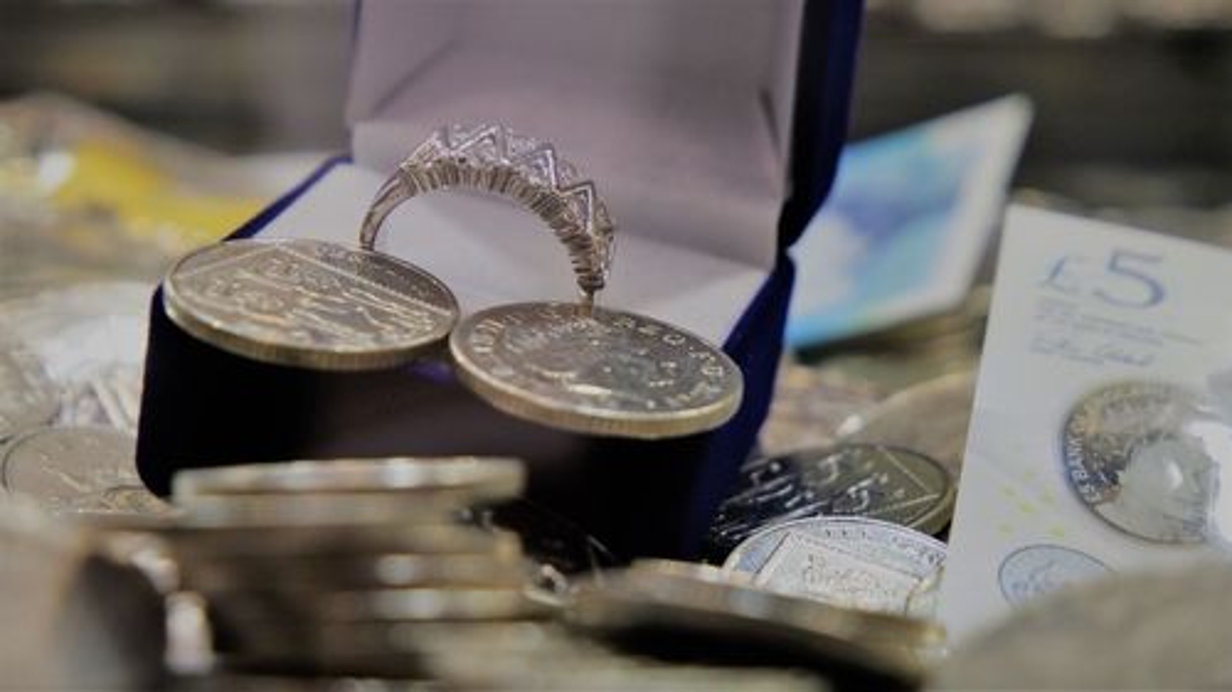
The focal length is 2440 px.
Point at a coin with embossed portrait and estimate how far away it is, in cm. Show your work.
Pixel: (309, 304)
Edges: (163, 289), (457, 316)
Apparent size = √((457 − 163)² + (316 − 289)²) = 295 px
Actual size ≈ 2.4 cm
Depth = focal length × actual size / apparent size = 2440 × 2.4 / 295 = 19.9 cm
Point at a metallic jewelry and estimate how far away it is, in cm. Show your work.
Pixel: (511, 181)
Edges: (407, 158), (614, 225)
Apparent size = √((614 − 407)² + (225 − 158)²) = 218 px
Actual size ≈ 1.8 cm
Depth = focal length × actual size / apparent size = 2440 × 1.8 / 218 = 20.1 cm
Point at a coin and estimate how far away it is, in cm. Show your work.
Pixel: (750, 624)
Edges: (577, 594), (937, 643)
Apparent size = √((937 − 577)² + (643 − 594)²) = 363 px
Actual size ≈ 2.4 cm
Depth = focal length × actual size / apparent size = 2440 × 2.4 / 363 = 16.1 cm
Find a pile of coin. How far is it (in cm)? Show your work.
Pixel: (346, 557)
Edges: (178, 562), (518, 557)
Apparent size = √((518 − 178)² + (562 − 557)²) = 340 px
Actual size ≈ 2.3 cm
Depth = focal length × actual size / apparent size = 2440 × 2.3 / 340 = 16.5 cm
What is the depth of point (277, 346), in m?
0.188
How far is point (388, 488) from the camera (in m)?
0.161
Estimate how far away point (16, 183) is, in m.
0.293
